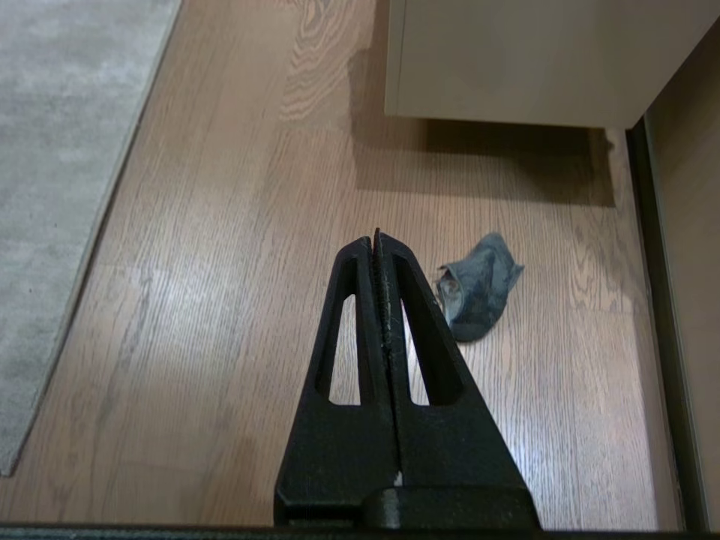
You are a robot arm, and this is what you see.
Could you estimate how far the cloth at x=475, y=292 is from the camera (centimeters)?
About 70.0 centimeters.
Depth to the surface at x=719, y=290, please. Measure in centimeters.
Looks like 62.2 centimeters.
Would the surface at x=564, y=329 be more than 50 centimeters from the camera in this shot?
Yes.
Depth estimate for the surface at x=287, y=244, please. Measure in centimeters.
It's roughly 79.9 centimeters from the lens.
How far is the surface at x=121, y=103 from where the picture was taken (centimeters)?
Somewhere near 91.4 centimeters.
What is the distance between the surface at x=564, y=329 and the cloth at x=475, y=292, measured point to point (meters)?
That's roughly 0.161 meters.
